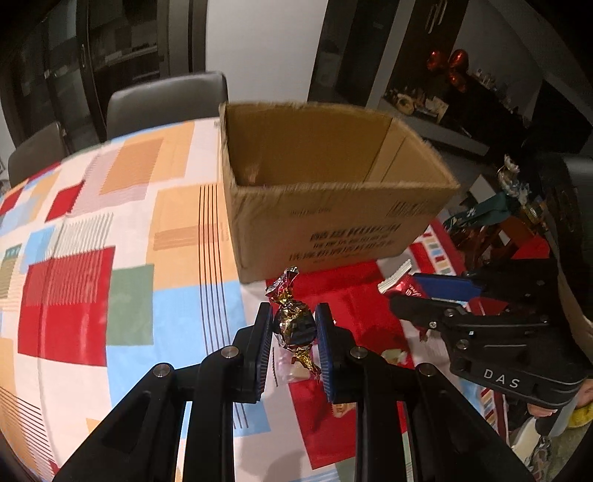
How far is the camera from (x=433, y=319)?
0.368 ft

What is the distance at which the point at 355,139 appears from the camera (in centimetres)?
28.1

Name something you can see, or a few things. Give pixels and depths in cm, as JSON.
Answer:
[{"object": "colourful checked tablecloth", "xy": [130, 260], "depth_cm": 25.3}]

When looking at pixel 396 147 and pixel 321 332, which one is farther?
pixel 396 147

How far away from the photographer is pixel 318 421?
191 millimetres

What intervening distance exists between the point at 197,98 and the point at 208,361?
2.061 feet

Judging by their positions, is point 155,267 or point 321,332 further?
point 155,267

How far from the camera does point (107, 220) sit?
0.28 meters

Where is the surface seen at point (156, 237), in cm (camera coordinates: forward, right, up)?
(27.8, -19.2, 2.1)

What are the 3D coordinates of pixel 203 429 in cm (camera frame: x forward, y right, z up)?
(4.4, -2.4, -4.8)

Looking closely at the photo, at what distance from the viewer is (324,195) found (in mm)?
154

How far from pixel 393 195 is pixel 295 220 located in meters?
0.08

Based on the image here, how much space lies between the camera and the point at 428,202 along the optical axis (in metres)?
0.20

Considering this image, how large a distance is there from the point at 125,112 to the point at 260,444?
2.507ft

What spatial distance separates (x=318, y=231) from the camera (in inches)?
7.67

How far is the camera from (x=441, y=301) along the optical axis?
11.6cm

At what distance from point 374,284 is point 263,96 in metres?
1.26

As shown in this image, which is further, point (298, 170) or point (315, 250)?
point (298, 170)
